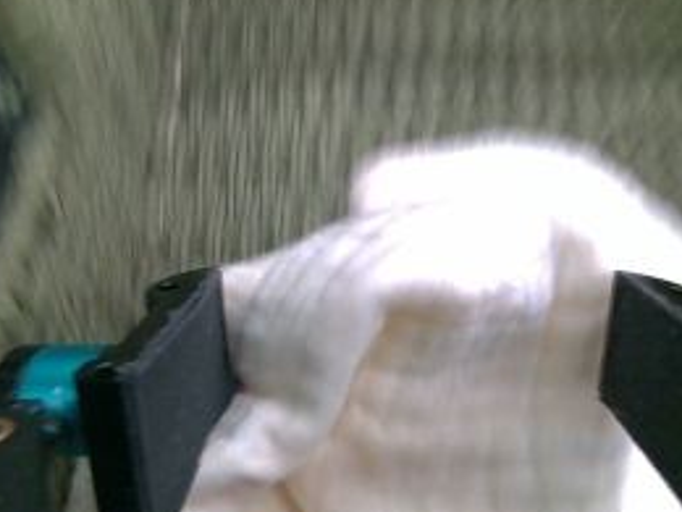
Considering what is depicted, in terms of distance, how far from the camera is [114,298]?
0.509 ft

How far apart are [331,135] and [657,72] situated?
0.383ft

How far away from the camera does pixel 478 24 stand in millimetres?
212

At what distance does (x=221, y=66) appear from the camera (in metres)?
0.212

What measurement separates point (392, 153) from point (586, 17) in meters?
0.094

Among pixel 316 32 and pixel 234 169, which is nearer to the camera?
pixel 234 169

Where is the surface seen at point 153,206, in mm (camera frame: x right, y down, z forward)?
(-60, -16, 186)

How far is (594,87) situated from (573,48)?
0.061ft

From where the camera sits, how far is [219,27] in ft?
0.724

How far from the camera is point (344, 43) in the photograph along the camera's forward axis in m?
0.213

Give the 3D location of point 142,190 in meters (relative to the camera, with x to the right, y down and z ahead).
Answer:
(-0.062, -0.020, 0.182)

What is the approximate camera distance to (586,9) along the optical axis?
0.698 ft

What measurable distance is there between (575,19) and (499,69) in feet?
0.125

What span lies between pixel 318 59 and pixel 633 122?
4.40 inches

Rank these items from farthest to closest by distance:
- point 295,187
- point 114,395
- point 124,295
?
point 295,187 → point 124,295 → point 114,395

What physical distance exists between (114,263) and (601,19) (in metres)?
0.189

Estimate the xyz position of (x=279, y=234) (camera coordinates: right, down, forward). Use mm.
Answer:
(-19, -6, 180)

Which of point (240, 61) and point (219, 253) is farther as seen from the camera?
point (240, 61)

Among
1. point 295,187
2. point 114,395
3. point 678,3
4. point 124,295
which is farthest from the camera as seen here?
point 678,3

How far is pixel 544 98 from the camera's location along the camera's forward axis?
196 millimetres

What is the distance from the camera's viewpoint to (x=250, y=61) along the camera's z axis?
212 mm

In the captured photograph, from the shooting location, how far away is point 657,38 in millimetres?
205
